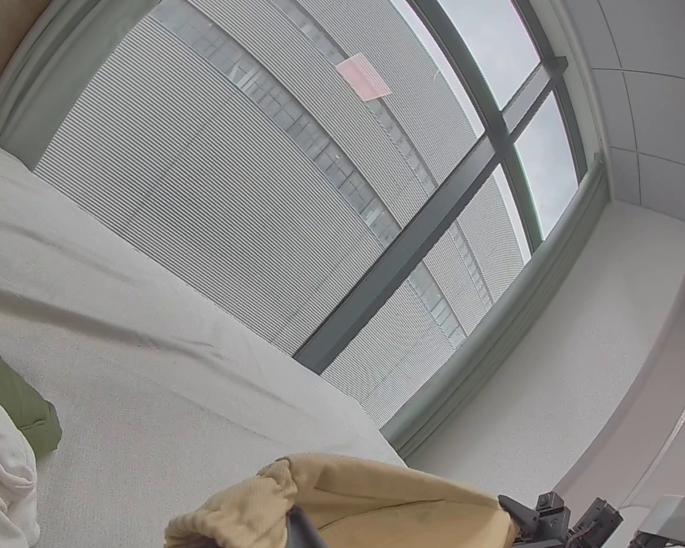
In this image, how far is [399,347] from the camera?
5.371ft

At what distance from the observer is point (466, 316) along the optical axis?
1870 mm

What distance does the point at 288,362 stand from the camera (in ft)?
3.625

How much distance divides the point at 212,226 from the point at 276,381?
63.5 centimetres

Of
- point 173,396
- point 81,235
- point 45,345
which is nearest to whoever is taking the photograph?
point 45,345

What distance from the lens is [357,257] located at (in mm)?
1475

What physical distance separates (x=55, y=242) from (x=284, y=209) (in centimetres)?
87.6

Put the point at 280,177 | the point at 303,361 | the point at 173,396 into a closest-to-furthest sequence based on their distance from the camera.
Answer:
the point at 173,396, the point at 280,177, the point at 303,361

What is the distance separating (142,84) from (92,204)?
17.22 inches

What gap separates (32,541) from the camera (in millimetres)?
70

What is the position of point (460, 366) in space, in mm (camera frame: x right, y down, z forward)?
(710, 513, 1781)

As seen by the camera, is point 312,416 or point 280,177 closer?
point 312,416

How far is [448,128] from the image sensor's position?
1.554 meters

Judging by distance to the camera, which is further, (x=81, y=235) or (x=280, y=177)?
(x=280, y=177)

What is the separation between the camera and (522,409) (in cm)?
175.5

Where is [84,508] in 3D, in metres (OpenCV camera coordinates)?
(-0.172, 0.157, 0.122)

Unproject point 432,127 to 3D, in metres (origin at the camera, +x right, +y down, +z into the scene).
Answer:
(0.446, -0.703, 1.495)

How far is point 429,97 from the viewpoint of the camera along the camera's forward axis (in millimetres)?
1441

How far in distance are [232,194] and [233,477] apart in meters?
1.000

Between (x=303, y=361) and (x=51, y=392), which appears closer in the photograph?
(x=51, y=392)

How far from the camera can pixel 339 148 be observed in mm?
1274

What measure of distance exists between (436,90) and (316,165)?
0.759 metres

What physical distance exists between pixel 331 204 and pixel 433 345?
1.001m
